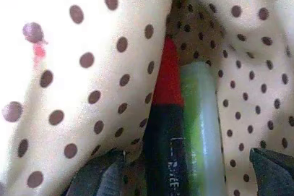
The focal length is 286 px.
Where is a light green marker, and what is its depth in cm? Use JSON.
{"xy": [205, 179], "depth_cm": 12.4}
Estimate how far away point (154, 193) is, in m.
0.118
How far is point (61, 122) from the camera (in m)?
0.069
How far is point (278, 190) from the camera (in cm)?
8.2
